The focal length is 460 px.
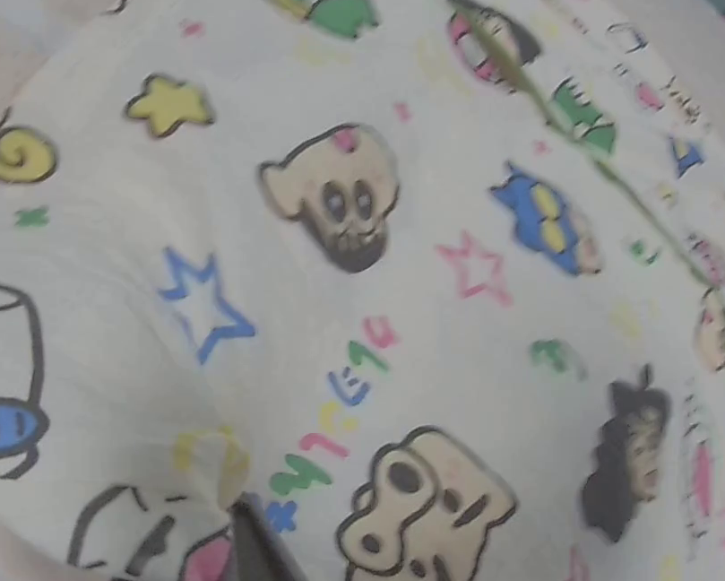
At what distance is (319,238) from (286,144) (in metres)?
0.031

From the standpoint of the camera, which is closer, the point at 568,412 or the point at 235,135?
the point at 235,135

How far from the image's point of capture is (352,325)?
0.141 meters

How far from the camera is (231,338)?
0.115m

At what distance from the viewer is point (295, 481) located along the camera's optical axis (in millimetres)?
117

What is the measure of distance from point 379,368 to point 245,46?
114 mm

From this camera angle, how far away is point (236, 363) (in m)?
0.114

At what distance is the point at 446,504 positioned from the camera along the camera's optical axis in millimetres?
141

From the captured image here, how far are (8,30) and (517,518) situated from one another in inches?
8.80

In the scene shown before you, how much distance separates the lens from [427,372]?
0.152m

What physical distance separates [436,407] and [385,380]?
0.021 metres

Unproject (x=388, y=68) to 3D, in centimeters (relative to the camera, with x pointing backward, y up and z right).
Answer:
(-17.7, 8.7, 1.4)

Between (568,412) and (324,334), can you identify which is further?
(568,412)

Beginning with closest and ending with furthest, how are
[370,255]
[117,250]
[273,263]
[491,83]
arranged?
1. [117,250]
2. [273,263]
3. [370,255]
4. [491,83]

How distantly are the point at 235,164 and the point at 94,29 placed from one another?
0.223 ft

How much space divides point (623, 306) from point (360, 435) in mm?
121

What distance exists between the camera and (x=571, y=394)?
0.161 metres

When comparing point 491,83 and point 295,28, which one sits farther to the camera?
point 491,83

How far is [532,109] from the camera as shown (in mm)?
203

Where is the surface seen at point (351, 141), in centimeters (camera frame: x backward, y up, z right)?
(-15.5, 5.0, -0.2)

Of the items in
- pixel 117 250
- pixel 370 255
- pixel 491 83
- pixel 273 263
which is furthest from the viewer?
pixel 491 83

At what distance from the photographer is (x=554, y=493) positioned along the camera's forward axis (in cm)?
16.3

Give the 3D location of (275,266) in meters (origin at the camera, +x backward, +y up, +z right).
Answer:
(-0.129, 0.007, -0.024)
